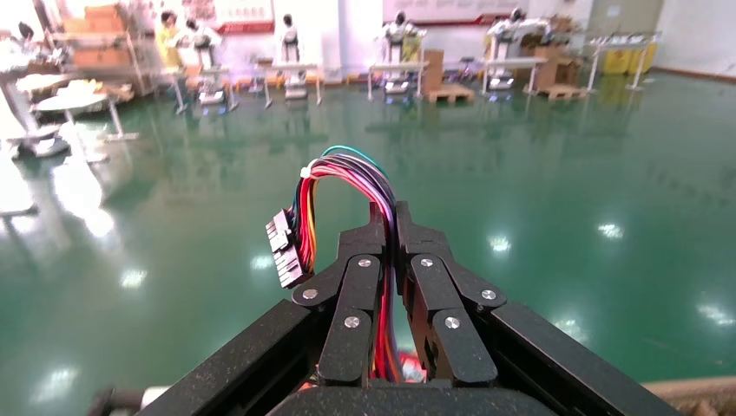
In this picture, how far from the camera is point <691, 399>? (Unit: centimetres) 54.9
